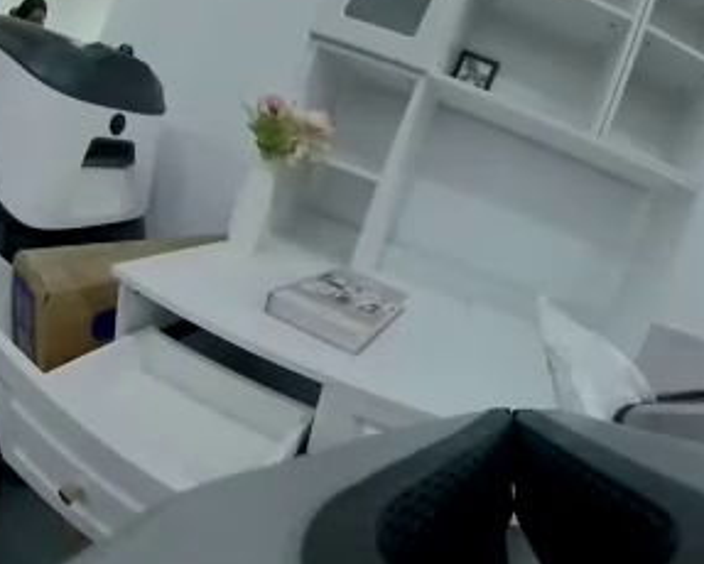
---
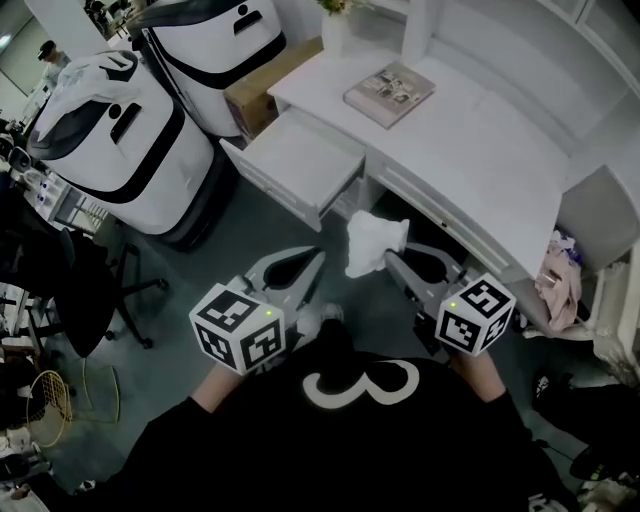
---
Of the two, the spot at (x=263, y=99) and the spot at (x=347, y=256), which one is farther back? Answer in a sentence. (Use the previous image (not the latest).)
The spot at (x=347, y=256), it's more distant.
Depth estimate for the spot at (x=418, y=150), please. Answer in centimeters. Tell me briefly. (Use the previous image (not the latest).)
Around 99.3 centimetres.
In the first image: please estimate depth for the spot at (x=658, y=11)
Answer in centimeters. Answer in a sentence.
The spot at (x=658, y=11) sits about 66.7 centimetres away.
